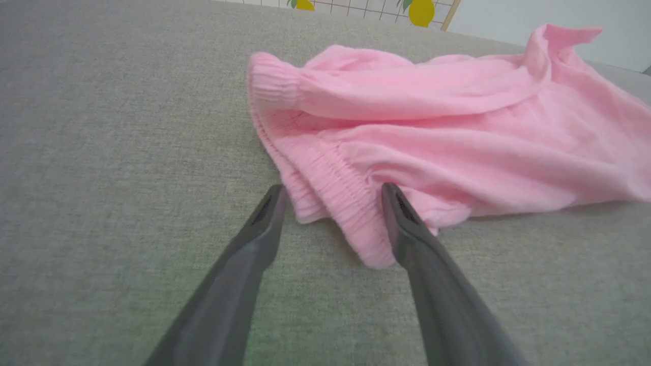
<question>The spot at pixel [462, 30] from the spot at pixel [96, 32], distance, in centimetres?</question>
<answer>~106.0 cm</answer>
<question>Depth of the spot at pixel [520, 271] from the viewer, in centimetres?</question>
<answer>~12.3 cm</answer>
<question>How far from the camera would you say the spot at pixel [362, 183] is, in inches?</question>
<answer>~4.5 in</answer>
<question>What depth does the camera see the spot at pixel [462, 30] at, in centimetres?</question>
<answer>~88.7 cm</answer>
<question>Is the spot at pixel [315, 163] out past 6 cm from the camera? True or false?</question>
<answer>true</answer>
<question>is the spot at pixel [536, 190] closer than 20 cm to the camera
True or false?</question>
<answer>true</answer>
